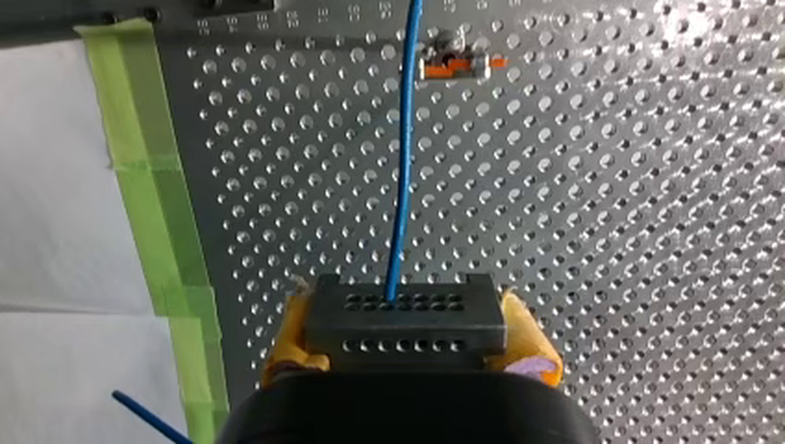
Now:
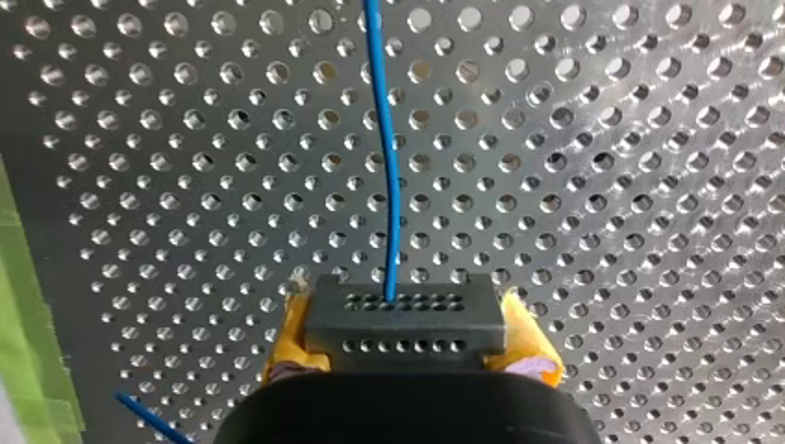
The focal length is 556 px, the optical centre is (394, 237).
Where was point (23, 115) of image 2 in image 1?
[241, 350]
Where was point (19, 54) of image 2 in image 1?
[244, 320]
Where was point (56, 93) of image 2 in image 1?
[262, 339]
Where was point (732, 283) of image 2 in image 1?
[660, 431]
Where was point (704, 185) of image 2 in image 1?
[631, 377]
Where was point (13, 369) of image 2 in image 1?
out of view
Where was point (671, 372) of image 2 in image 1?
out of view
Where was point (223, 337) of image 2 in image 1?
out of view
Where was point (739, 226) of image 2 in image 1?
[657, 399]
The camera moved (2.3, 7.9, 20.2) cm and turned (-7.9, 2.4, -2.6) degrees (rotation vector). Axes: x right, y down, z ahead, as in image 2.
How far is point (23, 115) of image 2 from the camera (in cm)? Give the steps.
Same point in image 1: (241, 350)
Lens distortion: small
With the camera's turn undone = (241, 350) rotated by (7.9, -2.4, 2.6) degrees = (215, 265)
Parallax in x = 215 - 23 = 192 px
Pixels from centre = 215 - 394 = -179 px
Depth = (focal length * move right - pixels from centre * move ahead) / parallax = (556 * 2.3 - (-179) * 20.2) / 192 = (1278.8 - (-3615.8)) / 192 = 4894.6 / 192 = 25.5 cm
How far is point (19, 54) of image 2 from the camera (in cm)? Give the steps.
Same point in image 1: (244, 320)
Lens distortion: small
With the camera's turn undone = (244, 320) rotated by (7.9, -2.4, 2.6) degrees = (218, 236)
Parallax in x = 218 - 19 = 199 px
Pixels from centre = 218 - 394 = -176 px
Depth = (focal length * move right - pixels from centre * move ahead) / parallax = (556 * 2.3 - (-176) * 20.2) / 199 = (1278.8 - (-3555.2)) / 199 = 4834 / 199 = 24.3 cm
